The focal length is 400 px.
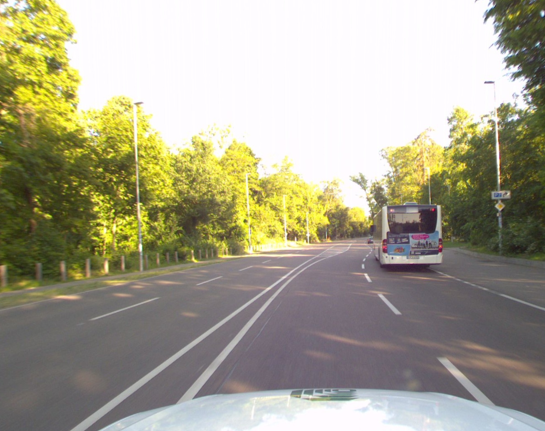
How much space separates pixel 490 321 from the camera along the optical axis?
22.3ft

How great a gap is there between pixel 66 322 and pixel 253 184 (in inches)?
2870

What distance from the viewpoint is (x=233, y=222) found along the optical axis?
56.1 meters

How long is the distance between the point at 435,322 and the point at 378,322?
1.03m

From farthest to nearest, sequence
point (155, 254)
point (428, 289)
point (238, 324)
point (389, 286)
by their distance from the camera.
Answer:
point (155, 254) > point (389, 286) > point (428, 289) > point (238, 324)

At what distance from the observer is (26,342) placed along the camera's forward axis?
22.3ft

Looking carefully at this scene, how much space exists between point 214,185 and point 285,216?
1637 inches

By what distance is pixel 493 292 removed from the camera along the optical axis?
10232 mm

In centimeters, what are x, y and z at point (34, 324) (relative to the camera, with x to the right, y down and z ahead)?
(-453, 211, 830)

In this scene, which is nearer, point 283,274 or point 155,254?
point 283,274

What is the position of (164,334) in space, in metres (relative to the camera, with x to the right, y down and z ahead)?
(-1.77, 1.97, 6.94)

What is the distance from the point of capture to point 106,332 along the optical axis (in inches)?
285

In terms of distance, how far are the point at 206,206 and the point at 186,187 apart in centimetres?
284

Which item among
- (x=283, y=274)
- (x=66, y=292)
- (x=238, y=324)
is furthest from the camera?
(x=283, y=274)

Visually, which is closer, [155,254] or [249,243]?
[155,254]

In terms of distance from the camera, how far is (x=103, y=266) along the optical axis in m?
24.4

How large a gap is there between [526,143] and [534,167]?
1775 mm

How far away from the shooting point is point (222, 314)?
866 centimetres

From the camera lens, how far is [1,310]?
34.2ft

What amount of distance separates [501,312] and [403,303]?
2108 mm

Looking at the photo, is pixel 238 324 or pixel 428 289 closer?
pixel 238 324

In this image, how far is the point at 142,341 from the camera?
6466mm

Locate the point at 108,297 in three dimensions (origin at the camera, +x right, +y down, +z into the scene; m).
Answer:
(-4.57, 2.33, 11.97)
